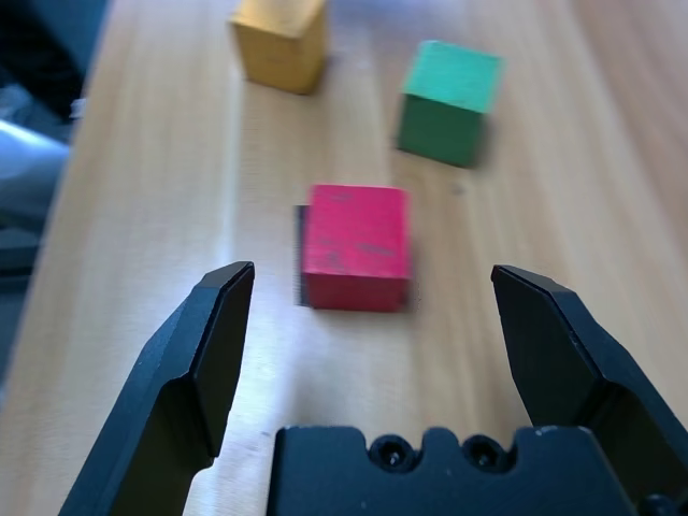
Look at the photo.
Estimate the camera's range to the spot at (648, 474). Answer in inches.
2.7
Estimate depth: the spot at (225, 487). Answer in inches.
6.2
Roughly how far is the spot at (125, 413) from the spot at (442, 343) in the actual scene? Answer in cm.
13.7
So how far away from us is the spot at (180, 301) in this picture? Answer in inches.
7.5
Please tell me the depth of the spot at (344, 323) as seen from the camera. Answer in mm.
185
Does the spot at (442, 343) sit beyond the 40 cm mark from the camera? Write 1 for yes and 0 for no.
0
